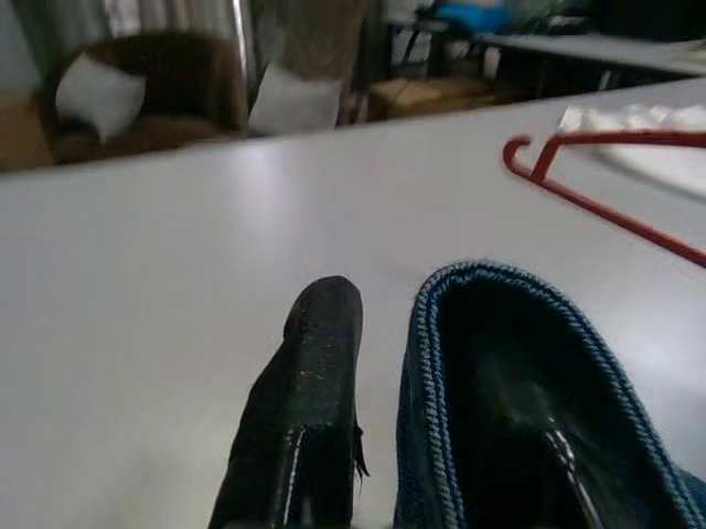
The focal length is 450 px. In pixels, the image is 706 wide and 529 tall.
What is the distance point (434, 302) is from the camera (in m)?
0.074

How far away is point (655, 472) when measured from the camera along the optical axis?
0.208ft

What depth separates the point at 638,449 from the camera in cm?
6.5

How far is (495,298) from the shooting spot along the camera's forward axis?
0.077 meters

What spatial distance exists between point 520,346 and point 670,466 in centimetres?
2.5

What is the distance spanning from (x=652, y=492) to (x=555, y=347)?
23 millimetres

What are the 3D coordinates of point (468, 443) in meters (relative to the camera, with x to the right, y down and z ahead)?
(0.015, 0.025, 0.064)

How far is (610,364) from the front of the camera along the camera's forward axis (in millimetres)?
70

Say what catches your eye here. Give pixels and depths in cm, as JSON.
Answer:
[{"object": "waistband hem", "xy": [440, 375], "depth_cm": 6.9}]

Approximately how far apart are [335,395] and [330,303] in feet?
0.078

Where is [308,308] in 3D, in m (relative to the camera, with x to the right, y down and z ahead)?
(-0.009, 0.008, 0.082)

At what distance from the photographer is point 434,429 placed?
0.063 m

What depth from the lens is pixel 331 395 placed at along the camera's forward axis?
2.43 inches

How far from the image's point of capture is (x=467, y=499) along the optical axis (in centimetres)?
6.2
